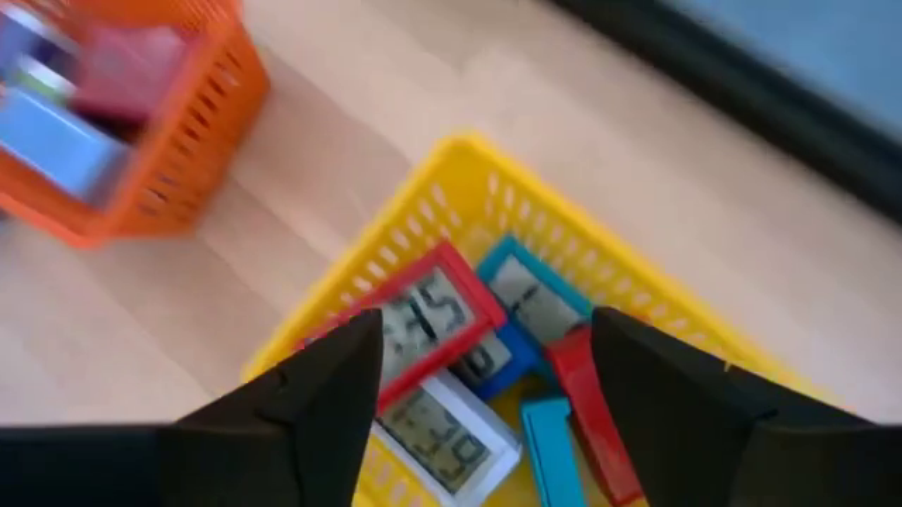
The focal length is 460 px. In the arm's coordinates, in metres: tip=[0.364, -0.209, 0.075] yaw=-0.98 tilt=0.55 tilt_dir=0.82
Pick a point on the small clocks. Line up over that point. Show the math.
Small clocks: pixel (439, 317)
Going straight down, the gripper lands at: (498, 329)
Offset right in the image: about -0.019 m
Offset up in the image: about 0.004 m
Image right, in the arm's axes = (cos(yaw), sin(yaw)) = (cos(-0.98), sin(-0.98)) = (0.557, -0.830)
Image up, in the arm's axes = (-sin(yaw), cos(yaw)) = (0.830, 0.557)
Move = offset right * image right + offset up * image up = -0.019 * (0.557, -0.830) + 0.004 * (0.830, 0.557) = (-0.007, 0.018) m
Target = tip + move = (0.364, -0.209) + (-0.007, 0.018) = (0.357, -0.191) m
Length of the move = sqrt((-0.007)^2 + 0.018^2) = 0.019 m
Lined up before moving (within 0.02 m)? 0.019 < 0.02, so yes
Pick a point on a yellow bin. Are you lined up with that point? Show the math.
Yellow bin: pixel (465, 175)
Going straight down, the gripper lands at: (498, 329)
Offset right in the image: about -0.011 m
Offset up in the image: about 0.054 m
Image right, in the arm's axes = (cos(yaw), sin(yaw)) = (cos(-0.98), sin(-0.98)) = (0.557, -0.830)
Image up, in the arm's axes = (-sin(yaw), cos(yaw)) = (0.830, 0.557)
Move = offset right * image right + offset up * image up = -0.011 * (0.557, -0.830) + 0.054 * (0.830, 0.557) = (0.039, 0.039) m
Target = tip + move = (0.364, -0.209) + (0.039, 0.039) = (0.403, -0.170) m
Length of the move = sqrt(0.039^2 + 0.039^2) = 0.055 m
Lined up (within 0.02 m)? 0.055 >= 0.02, so no
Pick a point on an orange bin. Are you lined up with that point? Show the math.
Orange bin: pixel (134, 119)
Going straight down, the gripper lands at: (498, 329)
Offset right in the image: about -0.162 m
Offset up in the image: about 0.093 m
Image right, in the arm's axes = (cos(yaw), sin(yaw)) = (cos(-0.98), sin(-0.98)) = (0.557, -0.830)
Image up, in the arm's axes = (-sin(yaw), cos(yaw)) = (0.830, 0.557)
Move = offset right * image right + offset up * image up = -0.162 * (0.557, -0.830) + 0.093 * (0.830, 0.557) = (-0.013, 0.186) m
Target = tip + move = (0.364, -0.209) + (-0.013, 0.186) = (0.351, -0.023) m
Length of the move = sqrt((-0.013)^2 + 0.186^2) = 0.186 m
Lined up (within 0.02 m)? 0.186 >= 0.02, so no
